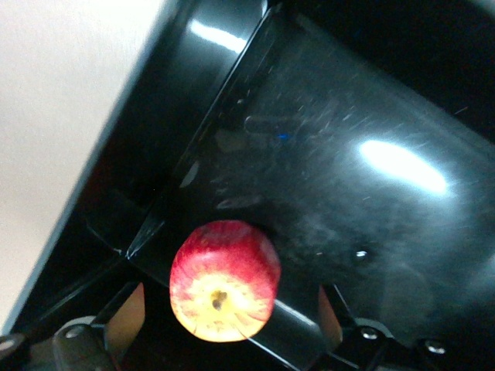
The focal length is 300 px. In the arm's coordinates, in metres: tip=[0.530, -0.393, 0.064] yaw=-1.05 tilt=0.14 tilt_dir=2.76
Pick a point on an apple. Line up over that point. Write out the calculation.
Apple: pixel (224, 279)
Going straight down, the gripper lands at: (233, 294)
Offset right in the picture ≈ -0.005 m
Offset up in the picture ≈ 0.010 m
Picture right, in the arm's axes = (cos(yaw), sin(yaw)) = (cos(-1.05), sin(-1.05)) = (0.498, -0.867)
Picture up, in the arm's axes = (-sin(yaw), cos(yaw)) = (0.867, 0.498)
Move = offset right · picture right + offset up · picture up = -0.005 · (0.498, -0.867) + 0.010 · (0.867, 0.498) = (0.006, 0.009) m
Goal = tip + move = (0.530, -0.393) + (0.006, 0.009) = (0.536, -0.384) m
Distance to move = √(0.006² + 0.009²) = 0.011 m
Lined up to begin with (within 0.02 m)? 0.011 < 0.02, so yes
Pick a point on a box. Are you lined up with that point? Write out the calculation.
Box: pixel (348, 154)
Going straight down, the gripper lands at: (233, 294)
Offset right in the picture ≈ 0.074 m
Offset up in the picture ≈ 0.075 m
Picture right, in the arm's axes = (cos(yaw), sin(yaw)) = (cos(-1.05), sin(-1.05)) = (0.498, -0.867)
Picture up, in the arm's axes = (-sin(yaw), cos(yaw)) = (0.867, 0.498)
Move = offset right · picture right + offset up · picture up = 0.074 · (0.498, -0.867) + 0.075 · (0.867, 0.498) = (0.102, -0.027) m
Goal = tip + move = (0.530, -0.393) + (0.102, -0.027) = (0.632, -0.420) m
Distance to move = √(0.102² + (-0.027)²) = 0.106 m
Lined up (within 0.02 m)? 0.106 ≥ 0.02, so no
